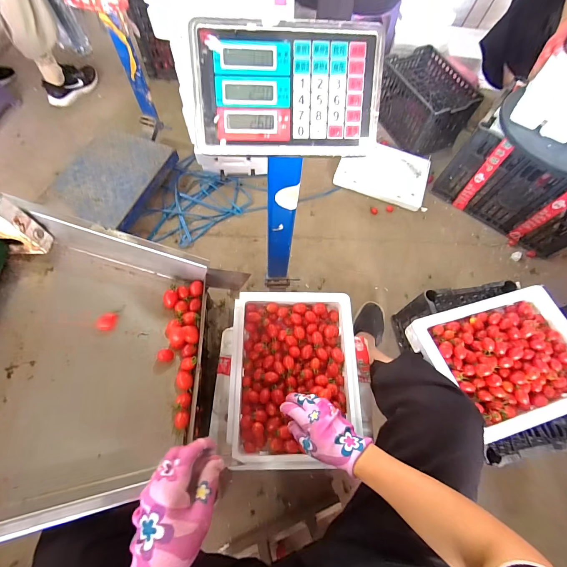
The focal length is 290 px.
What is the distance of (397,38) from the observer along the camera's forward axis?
4.682 ft

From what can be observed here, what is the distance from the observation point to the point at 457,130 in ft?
3.78

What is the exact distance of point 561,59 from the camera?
0.80 metres

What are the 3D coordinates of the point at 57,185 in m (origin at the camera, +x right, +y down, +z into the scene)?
(-0.759, -0.329, 0.959)

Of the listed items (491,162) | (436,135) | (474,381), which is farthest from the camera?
(436,135)

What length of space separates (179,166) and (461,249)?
1106 mm

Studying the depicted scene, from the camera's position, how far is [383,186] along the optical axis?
1.11m

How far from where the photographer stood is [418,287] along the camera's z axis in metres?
0.97

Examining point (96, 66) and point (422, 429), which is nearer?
point (422, 429)

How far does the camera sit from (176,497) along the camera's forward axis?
292 millimetres

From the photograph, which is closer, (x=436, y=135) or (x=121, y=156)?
(x=121, y=156)

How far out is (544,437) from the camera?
632 millimetres

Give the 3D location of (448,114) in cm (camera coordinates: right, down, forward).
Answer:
(60.7, -62.1, 105.4)

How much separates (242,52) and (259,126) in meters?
0.08

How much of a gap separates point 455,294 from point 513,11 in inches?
43.11

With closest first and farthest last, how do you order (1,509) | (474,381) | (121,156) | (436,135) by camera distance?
(1,509) → (474,381) → (121,156) → (436,135)

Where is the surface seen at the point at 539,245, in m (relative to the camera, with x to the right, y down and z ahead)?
(0.925, -0.136, 1.032)

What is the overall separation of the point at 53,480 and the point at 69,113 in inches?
54.61

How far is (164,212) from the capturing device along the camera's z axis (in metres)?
1.03

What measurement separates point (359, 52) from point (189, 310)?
1.513 feet

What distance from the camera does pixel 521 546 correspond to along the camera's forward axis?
30.7cm

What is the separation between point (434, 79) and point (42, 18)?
1.47 meters

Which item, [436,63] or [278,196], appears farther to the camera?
[436,63]
